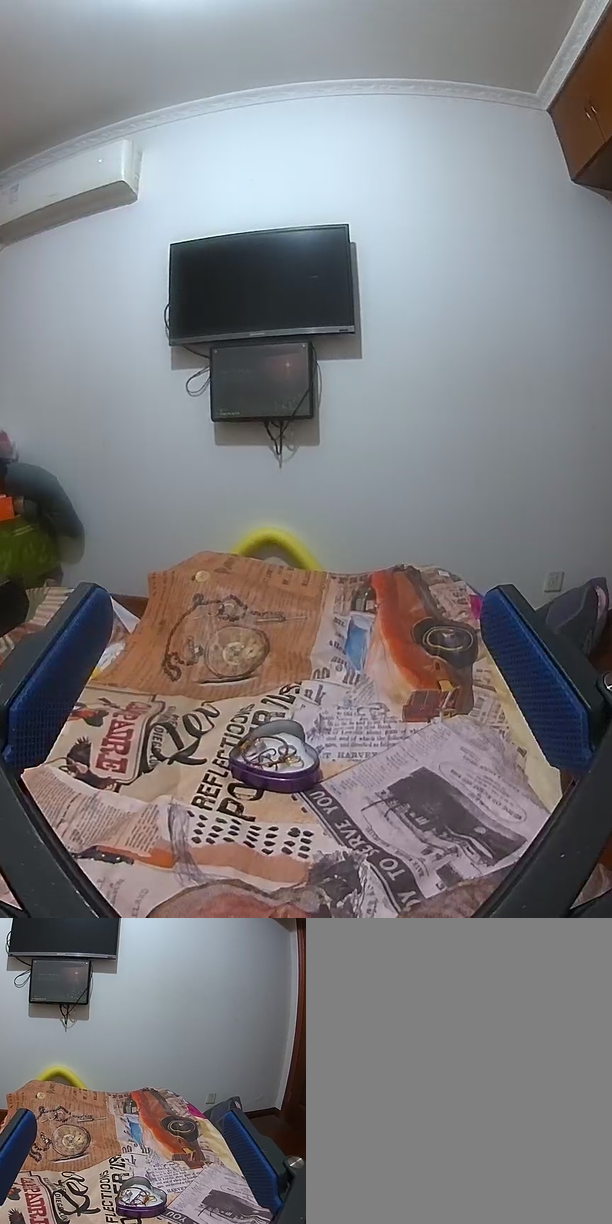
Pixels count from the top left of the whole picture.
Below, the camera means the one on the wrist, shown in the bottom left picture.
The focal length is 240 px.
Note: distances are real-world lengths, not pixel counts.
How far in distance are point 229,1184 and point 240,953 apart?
70.21 inches

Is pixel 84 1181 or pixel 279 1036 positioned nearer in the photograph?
pixel 84 1181

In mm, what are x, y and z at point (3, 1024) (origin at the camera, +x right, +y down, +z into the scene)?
(-977, -287, 1347)

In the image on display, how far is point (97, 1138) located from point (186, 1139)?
0.332 metres

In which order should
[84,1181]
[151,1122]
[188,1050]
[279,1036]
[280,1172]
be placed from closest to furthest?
[280,1172], [84,1181], [151,1122], [188,1050], [279,1036]

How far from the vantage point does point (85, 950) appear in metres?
1.322

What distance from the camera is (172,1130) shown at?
2.954 ft

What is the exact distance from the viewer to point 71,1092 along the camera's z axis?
952 mm

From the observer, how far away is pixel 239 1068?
198.3 centimetres

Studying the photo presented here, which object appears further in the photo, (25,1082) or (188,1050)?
(188,1050)

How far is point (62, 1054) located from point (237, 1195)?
1.379 m

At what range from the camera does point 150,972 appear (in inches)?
60.82

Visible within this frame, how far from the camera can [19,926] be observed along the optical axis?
3.742 ft

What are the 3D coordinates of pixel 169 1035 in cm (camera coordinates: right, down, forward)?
(12.0, -25.1, 170.8)

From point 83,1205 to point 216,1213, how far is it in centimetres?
25.9

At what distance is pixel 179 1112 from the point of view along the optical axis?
3.213 feet

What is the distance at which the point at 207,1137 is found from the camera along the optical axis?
0.890m

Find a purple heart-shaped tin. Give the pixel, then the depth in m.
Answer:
(140, 1196), 0.439 m
